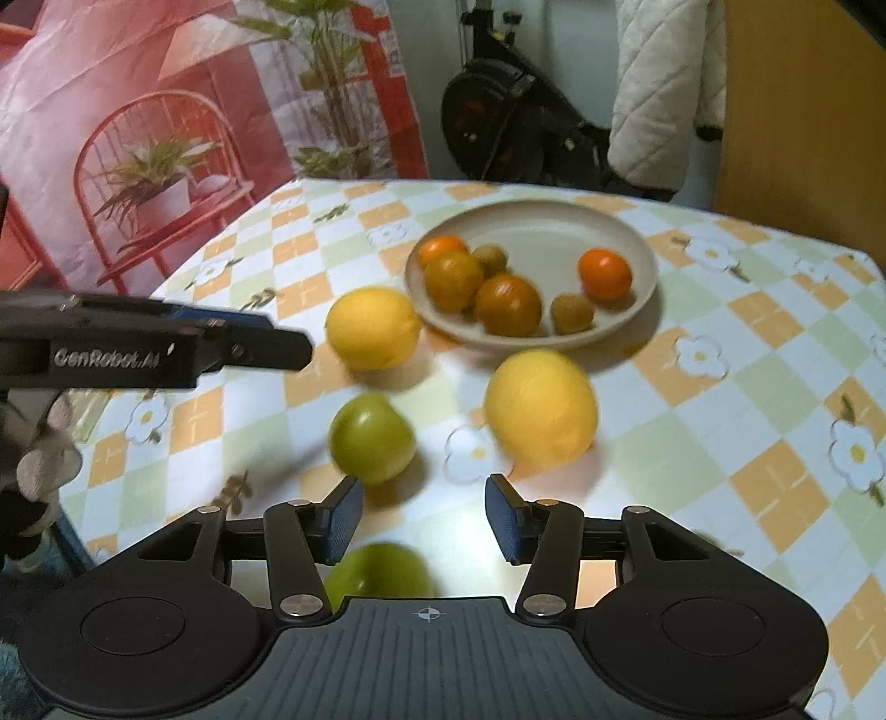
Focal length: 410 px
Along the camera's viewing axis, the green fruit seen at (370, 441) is 20.2 centimeters out.
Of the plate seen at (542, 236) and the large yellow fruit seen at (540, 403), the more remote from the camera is the plate.
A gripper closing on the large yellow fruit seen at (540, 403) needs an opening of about 5.2 centimeters.
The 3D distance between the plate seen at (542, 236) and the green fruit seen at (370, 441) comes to 25.1 centimeters.
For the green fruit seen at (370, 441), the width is 4.3 centimeters.
